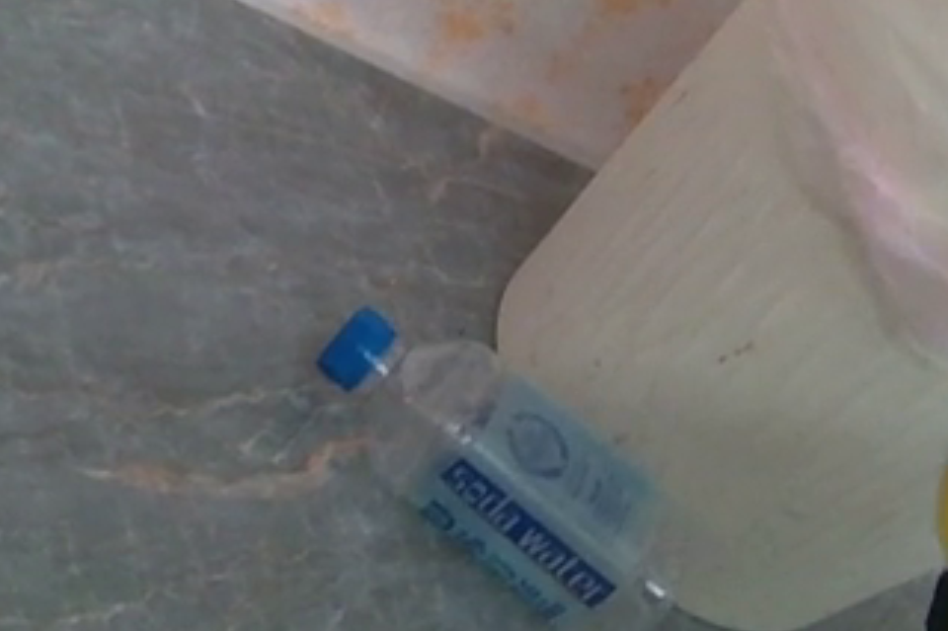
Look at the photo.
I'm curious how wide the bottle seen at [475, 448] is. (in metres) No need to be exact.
around 0.07m
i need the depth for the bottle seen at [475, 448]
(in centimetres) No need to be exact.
around 43cm
